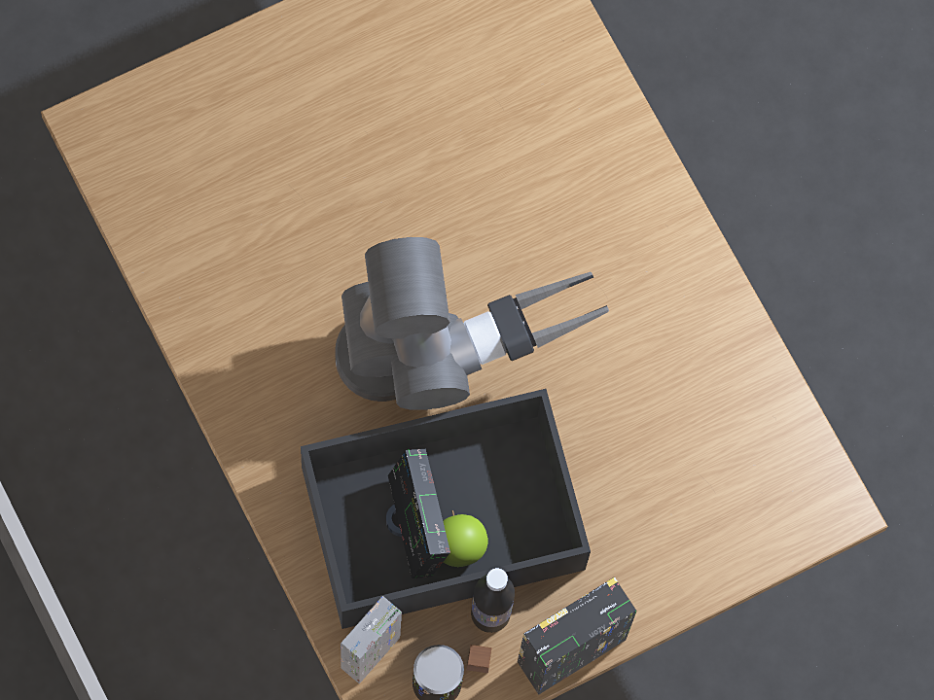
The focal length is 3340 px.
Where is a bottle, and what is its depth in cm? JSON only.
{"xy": [492, 601], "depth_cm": 488.0}
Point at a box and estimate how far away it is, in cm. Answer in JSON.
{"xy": [418, 513], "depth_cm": 496.7}
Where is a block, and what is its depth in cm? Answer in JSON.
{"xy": [479, 658], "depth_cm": 498.3}
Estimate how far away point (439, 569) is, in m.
5.060
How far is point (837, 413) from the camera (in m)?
5.882
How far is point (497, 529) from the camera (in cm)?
508.1
